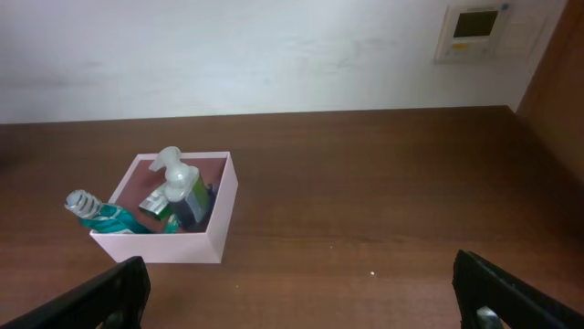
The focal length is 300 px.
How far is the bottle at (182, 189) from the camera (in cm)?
50.8
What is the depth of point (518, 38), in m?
0.671
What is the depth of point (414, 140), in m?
0.719
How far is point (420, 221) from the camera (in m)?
0.544
